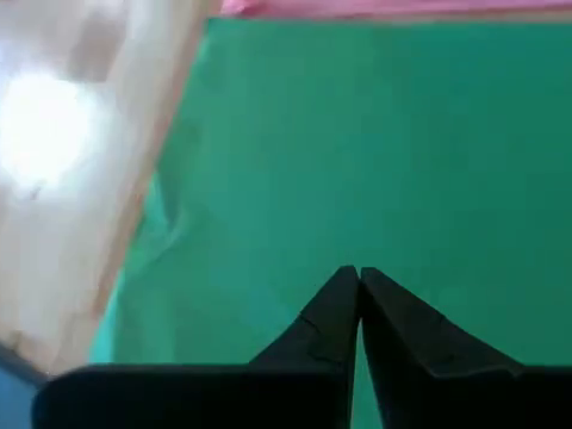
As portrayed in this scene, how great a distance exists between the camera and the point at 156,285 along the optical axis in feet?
0.740

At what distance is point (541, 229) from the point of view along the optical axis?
169 mm

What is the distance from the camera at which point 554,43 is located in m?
0.193

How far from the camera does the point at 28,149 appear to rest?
0.982 ft

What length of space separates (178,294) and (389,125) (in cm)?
15.0

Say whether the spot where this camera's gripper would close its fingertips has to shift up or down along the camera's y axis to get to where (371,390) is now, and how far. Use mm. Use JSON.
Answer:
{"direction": "down", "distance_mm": 60}

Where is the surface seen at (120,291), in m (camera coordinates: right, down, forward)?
(-0.095, 0.045, 0.232)

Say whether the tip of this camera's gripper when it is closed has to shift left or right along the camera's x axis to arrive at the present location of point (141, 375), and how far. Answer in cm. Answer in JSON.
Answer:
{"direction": "left", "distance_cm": 3.2}

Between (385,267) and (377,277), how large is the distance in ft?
0.317

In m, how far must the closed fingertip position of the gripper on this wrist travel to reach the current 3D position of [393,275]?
0.084

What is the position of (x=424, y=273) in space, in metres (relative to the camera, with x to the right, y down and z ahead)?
(0.067, 0.028, 0.180)

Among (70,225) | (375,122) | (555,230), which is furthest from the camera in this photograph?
(70,225)

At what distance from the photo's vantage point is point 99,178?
268 mm

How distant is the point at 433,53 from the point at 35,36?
322 mm

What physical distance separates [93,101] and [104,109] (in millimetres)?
13

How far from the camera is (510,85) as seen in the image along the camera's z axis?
19.4cm

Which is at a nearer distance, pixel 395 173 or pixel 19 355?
pixel 395 173

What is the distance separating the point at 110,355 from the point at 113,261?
0.055 metres

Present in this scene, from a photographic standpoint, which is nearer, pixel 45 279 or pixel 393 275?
pixel 393 275

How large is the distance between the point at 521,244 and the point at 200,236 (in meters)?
0.167

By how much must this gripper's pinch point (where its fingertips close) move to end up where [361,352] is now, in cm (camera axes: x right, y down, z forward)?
(1.4, 4.1, 6.0)

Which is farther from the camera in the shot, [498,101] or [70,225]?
[70,225]

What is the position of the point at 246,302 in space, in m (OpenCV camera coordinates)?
(-0.020, 0.046, 0.205)

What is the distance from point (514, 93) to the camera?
0.192 m

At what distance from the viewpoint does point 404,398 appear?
0.210ft

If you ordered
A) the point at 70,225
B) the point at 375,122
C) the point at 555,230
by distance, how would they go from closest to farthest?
the point at 555,230 < the point at 375,122 < the point at 70,225

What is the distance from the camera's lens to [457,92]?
20.2cm
